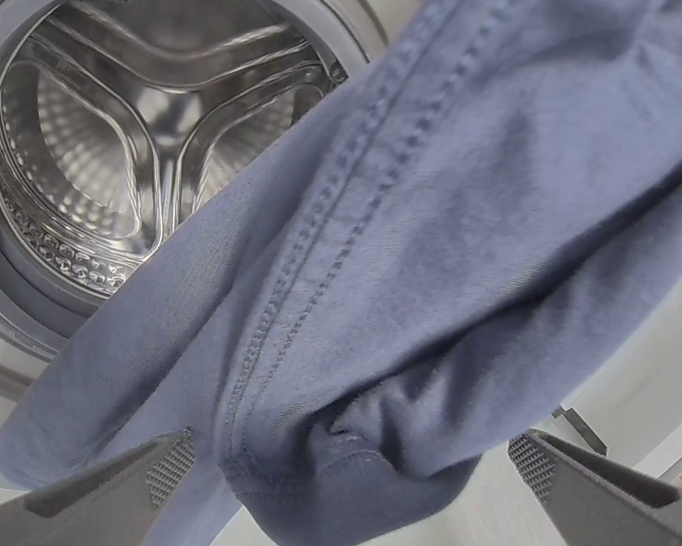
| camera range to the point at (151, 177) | 436 mm |
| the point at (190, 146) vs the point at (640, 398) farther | the point at (640, 398) |
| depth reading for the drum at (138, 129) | 388 mm |
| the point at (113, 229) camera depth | 444 mm |
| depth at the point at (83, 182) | 386 mm |
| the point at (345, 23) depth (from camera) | 172 mm |
